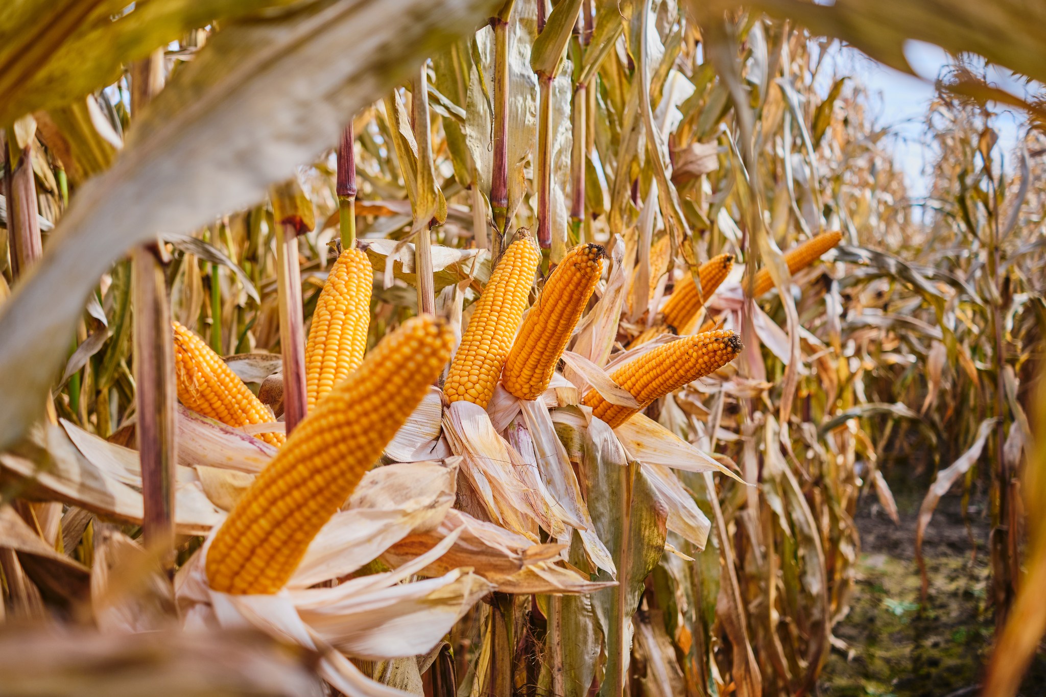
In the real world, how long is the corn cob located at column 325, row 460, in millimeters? 186 millimeters
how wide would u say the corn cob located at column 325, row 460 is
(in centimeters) 4.3 centimeters
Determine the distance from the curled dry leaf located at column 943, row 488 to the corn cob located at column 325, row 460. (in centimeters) 144.6 centimeters
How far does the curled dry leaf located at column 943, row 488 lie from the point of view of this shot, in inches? 58.1 inches
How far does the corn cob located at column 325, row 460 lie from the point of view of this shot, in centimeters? 39.4 centimeters
